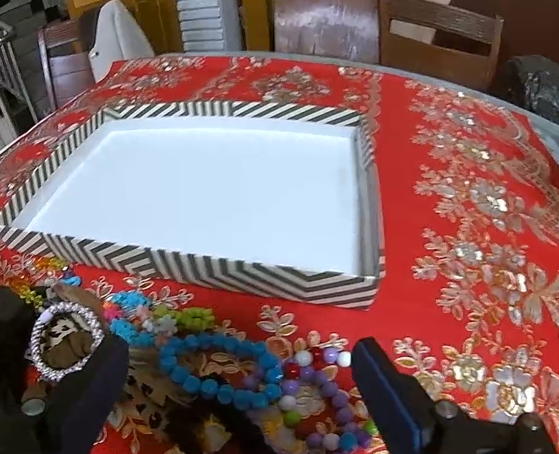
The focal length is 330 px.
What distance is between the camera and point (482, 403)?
0.159 m

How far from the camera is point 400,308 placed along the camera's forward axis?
21.2 centimetres

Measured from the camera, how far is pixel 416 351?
0.188 metres

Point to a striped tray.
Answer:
(198, 266)

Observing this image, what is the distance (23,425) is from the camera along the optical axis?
4.9cm

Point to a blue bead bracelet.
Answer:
[220,368]

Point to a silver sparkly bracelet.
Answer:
(66, 341)

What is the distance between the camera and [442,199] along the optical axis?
0.974 ft

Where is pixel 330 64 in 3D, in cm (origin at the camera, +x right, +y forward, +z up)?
(10.1, 55.1, 29.7)

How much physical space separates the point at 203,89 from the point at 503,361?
525 mm

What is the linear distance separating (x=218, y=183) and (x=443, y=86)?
1.642ft

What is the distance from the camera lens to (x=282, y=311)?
213mm

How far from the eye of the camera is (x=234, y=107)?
360mm

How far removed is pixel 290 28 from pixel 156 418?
112.6 centimetres

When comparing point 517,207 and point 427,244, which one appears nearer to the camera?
point 427,244

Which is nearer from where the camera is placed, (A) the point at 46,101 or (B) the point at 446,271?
(B) the point at 446,271

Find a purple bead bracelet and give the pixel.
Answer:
(325,427)

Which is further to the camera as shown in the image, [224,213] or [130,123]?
[130,123]

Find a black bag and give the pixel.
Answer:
(554, 93)

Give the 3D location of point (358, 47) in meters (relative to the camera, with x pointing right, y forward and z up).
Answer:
(0.260, 0.907, 0.561)

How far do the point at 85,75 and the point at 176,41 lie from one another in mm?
390

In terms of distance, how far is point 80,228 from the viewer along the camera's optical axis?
26.4cm
